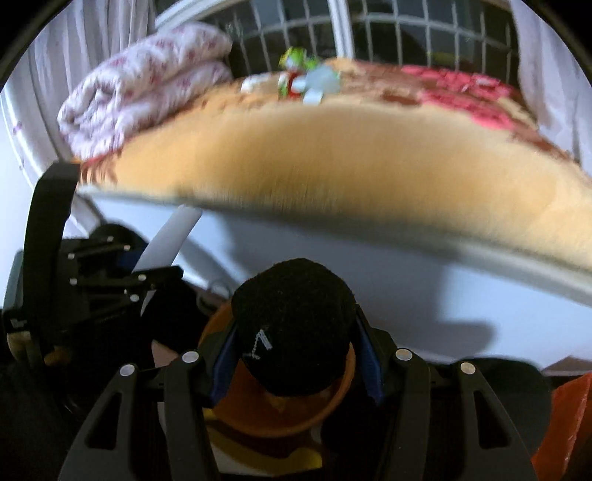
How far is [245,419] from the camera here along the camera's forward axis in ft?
0.89

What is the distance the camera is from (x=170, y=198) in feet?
0.76

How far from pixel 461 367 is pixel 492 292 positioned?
211mm

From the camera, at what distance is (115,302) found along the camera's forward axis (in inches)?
4.77

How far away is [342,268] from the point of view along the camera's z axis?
0.28 meters

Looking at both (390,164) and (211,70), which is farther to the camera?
(211,70)

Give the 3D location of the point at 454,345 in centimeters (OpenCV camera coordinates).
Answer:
(28.0, 15.8, 31.6)

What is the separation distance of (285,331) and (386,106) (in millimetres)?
344

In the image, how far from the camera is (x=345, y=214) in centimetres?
16.4

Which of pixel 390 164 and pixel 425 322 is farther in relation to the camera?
pixel 425 322

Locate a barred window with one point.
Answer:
(407, 33)

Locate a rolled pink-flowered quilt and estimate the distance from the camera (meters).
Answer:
(147, 92), 0.400 meters

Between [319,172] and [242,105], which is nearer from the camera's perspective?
[319,172]

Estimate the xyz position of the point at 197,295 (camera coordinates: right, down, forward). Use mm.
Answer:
(-173, 67, 361)

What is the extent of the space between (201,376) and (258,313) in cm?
3.6

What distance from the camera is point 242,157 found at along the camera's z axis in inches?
7.60

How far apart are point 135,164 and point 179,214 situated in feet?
0.58

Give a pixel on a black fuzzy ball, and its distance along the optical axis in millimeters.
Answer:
[296, 337], 89 millimeters

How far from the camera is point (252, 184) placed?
186mm

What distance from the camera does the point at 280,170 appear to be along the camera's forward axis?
0.18 m
